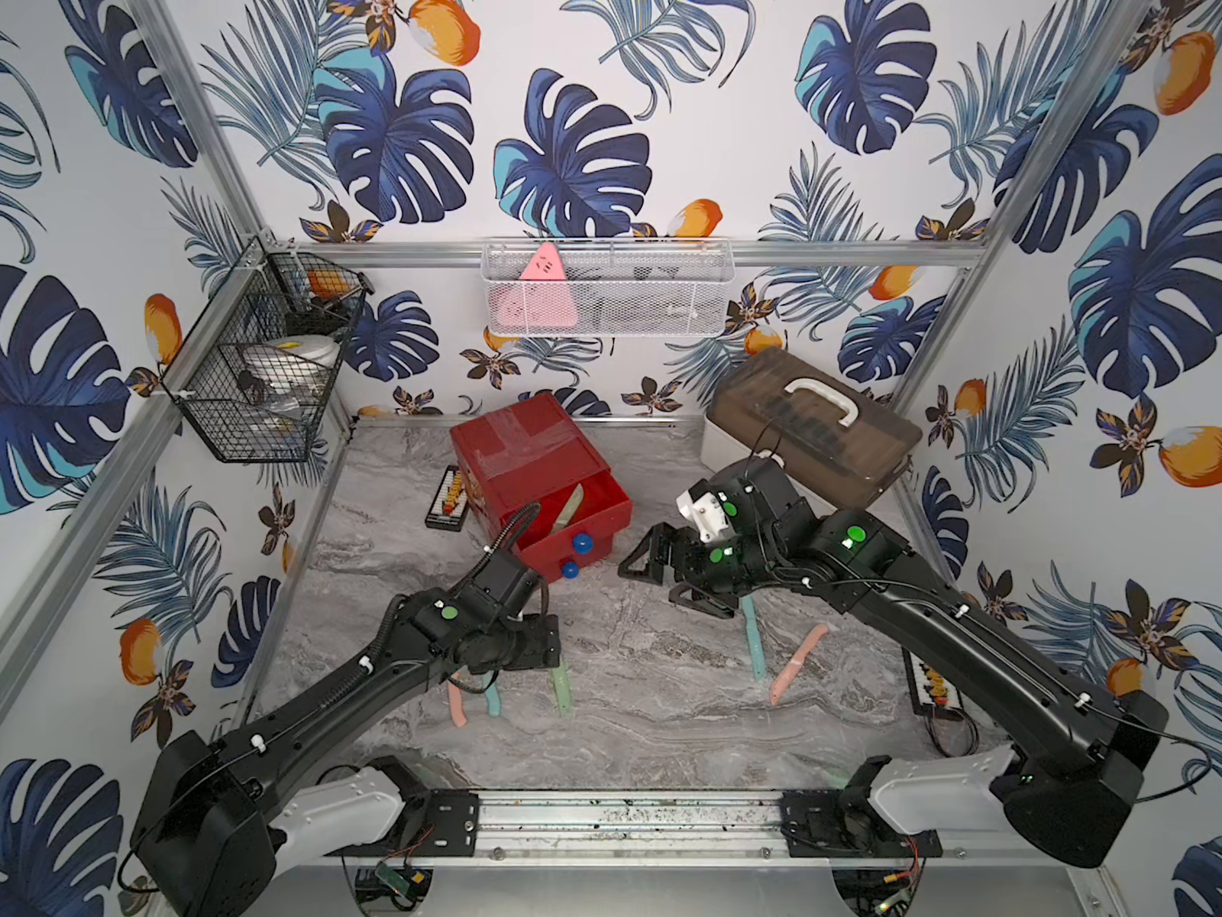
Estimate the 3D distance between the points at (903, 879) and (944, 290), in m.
0.931
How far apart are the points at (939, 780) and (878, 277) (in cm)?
81.5
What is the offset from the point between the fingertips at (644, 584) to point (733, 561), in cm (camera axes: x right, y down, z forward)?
7.9, -4.3, -11.4
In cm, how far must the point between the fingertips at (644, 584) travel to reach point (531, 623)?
15.3
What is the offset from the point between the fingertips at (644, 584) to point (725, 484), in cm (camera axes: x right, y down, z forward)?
6.1, -12.2, -15.7
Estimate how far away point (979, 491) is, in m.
0.987
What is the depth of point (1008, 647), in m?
0.437
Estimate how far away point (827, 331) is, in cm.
110.0
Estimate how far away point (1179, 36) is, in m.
0.657
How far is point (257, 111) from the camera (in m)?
0.801
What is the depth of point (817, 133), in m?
0.829
